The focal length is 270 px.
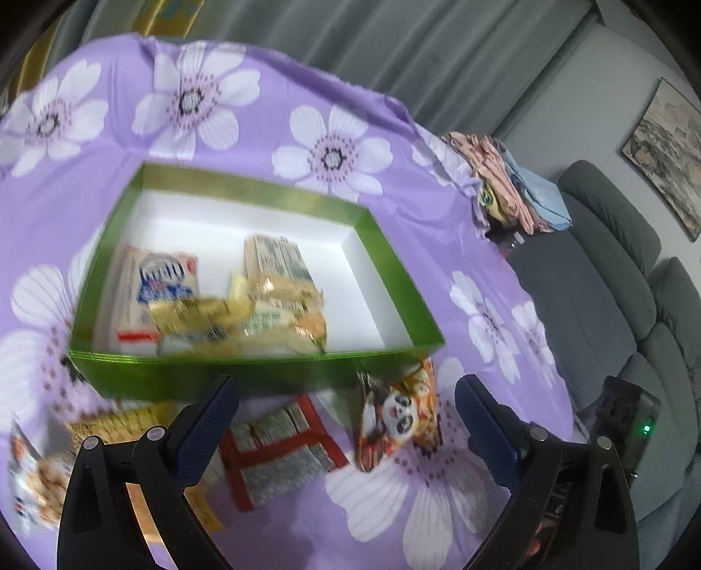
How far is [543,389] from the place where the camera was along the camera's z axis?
1.529 feet

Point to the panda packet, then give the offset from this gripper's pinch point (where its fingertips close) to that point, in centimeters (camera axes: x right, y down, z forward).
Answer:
(401,417), offset (3.9, 5.2, 5.1)

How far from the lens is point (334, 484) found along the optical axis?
0.166m

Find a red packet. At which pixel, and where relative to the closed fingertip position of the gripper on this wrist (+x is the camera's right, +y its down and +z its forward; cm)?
[281, 452], offset (-4.3, 6.3, 1.9)

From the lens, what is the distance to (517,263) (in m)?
0.702

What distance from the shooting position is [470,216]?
2.254ft

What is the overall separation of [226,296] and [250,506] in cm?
17.3

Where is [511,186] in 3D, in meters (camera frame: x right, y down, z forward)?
(0.475, -0.327, 0.629)

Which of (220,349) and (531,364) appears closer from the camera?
(220,349)

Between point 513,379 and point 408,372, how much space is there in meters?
0.286

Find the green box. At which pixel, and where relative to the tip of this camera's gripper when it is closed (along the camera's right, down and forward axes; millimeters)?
[246,364], offset (-52, -1, -1)

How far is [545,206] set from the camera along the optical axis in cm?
68.3

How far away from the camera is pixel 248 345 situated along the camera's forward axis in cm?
18.9

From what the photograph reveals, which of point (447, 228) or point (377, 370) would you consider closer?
point (377, 370)

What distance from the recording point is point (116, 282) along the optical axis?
0.511ft

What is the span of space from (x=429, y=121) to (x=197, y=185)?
1133 millimetres

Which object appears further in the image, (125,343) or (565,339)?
(565,339)

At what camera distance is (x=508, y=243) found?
2.388ft

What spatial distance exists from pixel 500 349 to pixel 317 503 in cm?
41.9

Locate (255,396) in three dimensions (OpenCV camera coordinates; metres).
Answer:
(-0.067, 0.070, 0.177)

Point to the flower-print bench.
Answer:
(438, 496)
